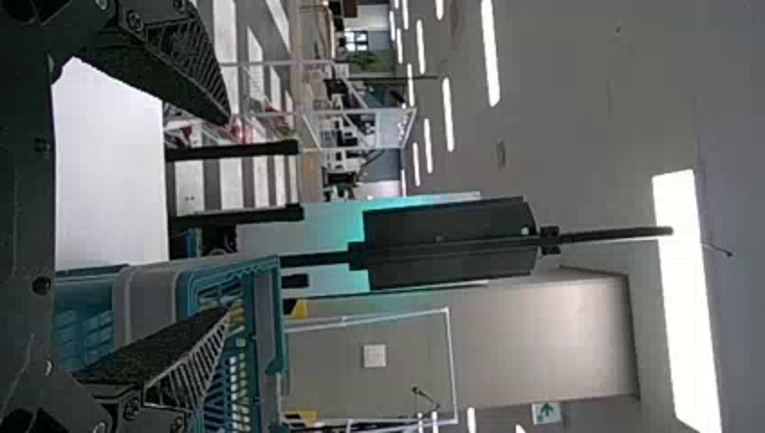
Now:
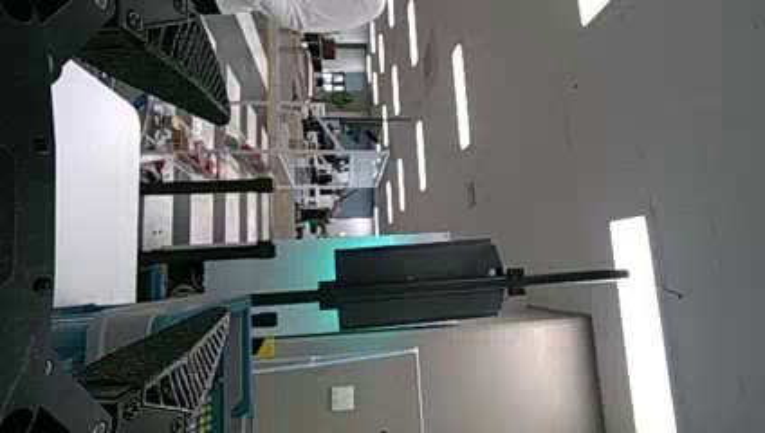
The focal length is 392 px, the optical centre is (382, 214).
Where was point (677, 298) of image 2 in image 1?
[725, 256]
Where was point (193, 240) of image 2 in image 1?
[225, 205]
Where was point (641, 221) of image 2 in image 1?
[688, 175]
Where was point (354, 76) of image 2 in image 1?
[377, 34]
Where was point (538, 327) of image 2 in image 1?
[572, 286]
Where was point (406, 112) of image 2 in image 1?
[432, 70]
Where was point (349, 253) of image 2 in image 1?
[377, 214]
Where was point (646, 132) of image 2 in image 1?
[699, 77]
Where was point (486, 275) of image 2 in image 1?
[518, 233]
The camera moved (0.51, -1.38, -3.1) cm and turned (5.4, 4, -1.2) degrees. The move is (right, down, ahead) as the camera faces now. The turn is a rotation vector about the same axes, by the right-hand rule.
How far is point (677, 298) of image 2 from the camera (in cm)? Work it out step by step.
Same point in image 1: (725, 256)
Lens distortion: small
Without the rotation = (725, 256) rotated by (-5.4, -4, 1.2) degrees = (683, 297)
Shift in x = 683 - 677 = 6 px, too small to triangulate
Depth ~ 178.7 cm
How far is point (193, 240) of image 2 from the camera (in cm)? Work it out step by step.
Same point in image 1: (225, 205)
Lens distortion: small
Without the rotation = (225, 205) rotated by (-5.4, -4, 1.2) degrees = (192, 239)
Shift in x = 192 - 193 = -1 px, too small to triangulate
Depth ~ 304.5 cm
